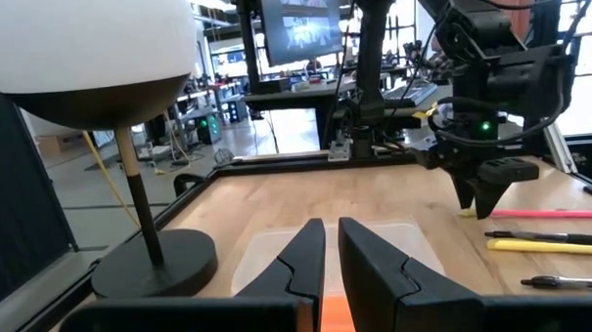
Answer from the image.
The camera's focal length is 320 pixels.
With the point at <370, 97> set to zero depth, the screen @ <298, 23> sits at 58.5cm.
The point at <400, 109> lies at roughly 96.5cm from the camera.
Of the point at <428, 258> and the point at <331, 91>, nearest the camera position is the point at <428, 258>.
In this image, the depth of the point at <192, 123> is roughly 406.5cm.
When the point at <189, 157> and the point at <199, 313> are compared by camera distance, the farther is the point at <189, 157>.
